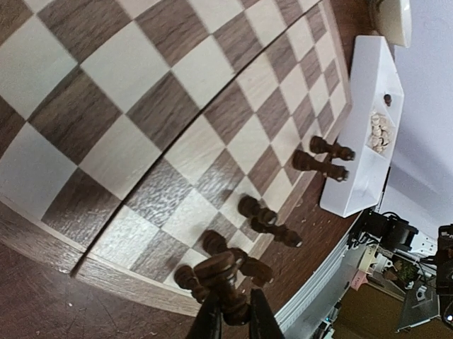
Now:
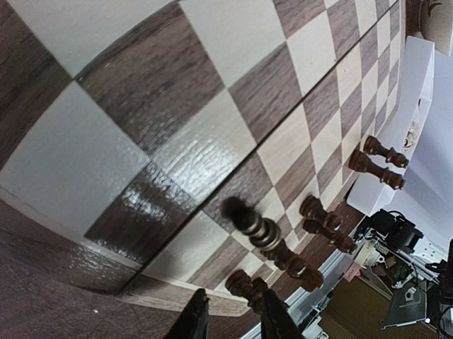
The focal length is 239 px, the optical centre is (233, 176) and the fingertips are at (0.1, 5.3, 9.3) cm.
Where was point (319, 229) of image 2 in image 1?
[264, 228]
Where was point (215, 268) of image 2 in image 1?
[156, 260]
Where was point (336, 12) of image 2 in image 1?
[224, 33]
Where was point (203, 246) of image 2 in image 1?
[137, 238]
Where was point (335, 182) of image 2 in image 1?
[279, 183]
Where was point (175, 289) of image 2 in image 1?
[123, 277]
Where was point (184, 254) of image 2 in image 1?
[121, 243]
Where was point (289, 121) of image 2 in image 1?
[192, 130]
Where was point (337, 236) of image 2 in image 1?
[281, 231]
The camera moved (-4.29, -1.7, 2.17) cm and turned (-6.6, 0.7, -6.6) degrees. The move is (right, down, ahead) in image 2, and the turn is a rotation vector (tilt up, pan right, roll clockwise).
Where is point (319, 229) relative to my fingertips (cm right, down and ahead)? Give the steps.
Same point in image 1: (264, 228)
Lens distortion: too large to triangulate
Estimated depth ≈ 16.1 cm
Right of the camera ≈ 6.2 cm
Down from the camera ≈ 3.8 cm
Offset = (right, down, depth) - fingertips = (6.2, 3.8, 16.1) - (0.1, 5.3, 9.3) = (6.1, -1.5, 6.8) cm
If I closed now, would that point be between the fingertips? no
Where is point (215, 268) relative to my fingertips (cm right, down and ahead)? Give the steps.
Same point in image 1: (156, 260)
Lens distortion: too large to triangulate
Estimated depth ≈ 11.3 cm
Right of the camera ≈ -0.9 cm
Down from the camera ≈ 4.6 cm
Offset = (right, down, depth) - fingertips = (-0.9, 4.6, 11.3) - (0.1, 5.3, 9.3) = (-1.0, -0.7, 2.0) cm
If I closed now, would that point be between the fingertips? no
